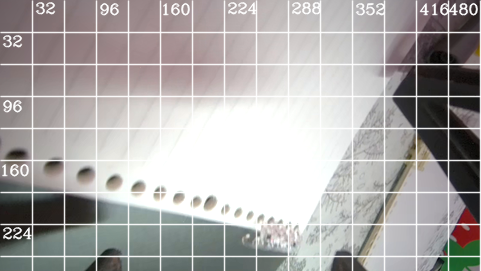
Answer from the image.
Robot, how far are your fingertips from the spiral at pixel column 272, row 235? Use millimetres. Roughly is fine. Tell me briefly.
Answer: Measured from the fingertips, the spiral at pixel column 272, row 235 is 85 mm away.
